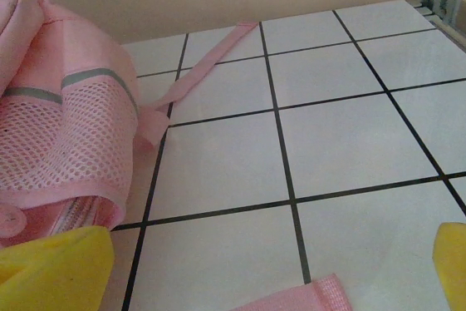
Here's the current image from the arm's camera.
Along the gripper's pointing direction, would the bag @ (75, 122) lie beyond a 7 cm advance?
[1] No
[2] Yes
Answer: [2]
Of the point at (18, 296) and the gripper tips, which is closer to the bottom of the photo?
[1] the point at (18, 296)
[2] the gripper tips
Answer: [1]
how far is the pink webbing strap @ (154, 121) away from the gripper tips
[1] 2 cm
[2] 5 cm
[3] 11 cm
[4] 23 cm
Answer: [4]
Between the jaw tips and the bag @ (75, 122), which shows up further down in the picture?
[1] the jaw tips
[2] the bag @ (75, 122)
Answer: [1]
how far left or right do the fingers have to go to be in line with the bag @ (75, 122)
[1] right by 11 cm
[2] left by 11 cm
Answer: [2]
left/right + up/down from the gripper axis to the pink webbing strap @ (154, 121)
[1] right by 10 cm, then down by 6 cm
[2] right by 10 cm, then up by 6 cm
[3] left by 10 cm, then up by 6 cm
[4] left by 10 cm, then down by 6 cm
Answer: [4]
